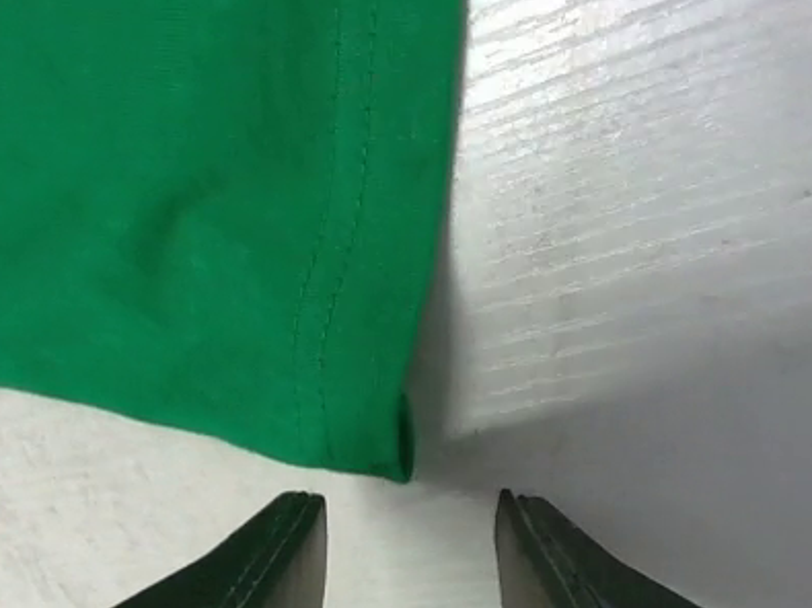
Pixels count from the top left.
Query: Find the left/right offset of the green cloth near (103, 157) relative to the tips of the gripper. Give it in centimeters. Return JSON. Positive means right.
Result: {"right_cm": -5.7}
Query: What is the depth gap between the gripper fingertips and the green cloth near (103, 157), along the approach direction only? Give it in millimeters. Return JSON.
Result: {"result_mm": 54}
